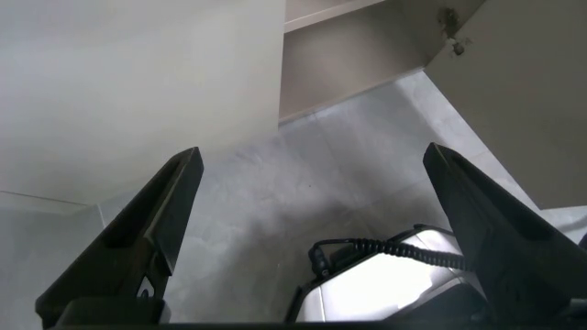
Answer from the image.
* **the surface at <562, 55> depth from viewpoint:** 0.431 metres.
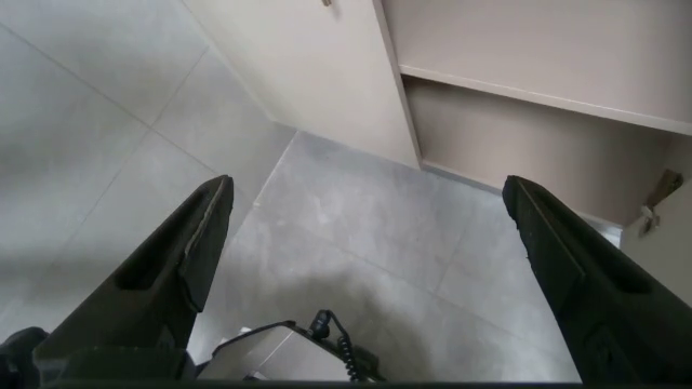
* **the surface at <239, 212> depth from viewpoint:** 0.984 metres.
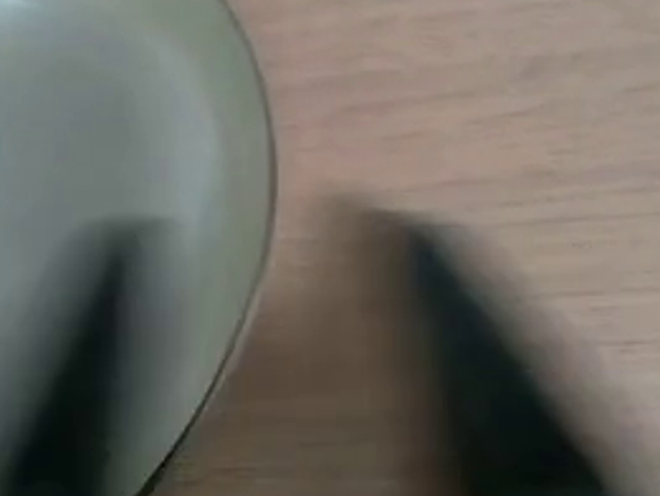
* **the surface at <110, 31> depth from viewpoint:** 0.145 metres.
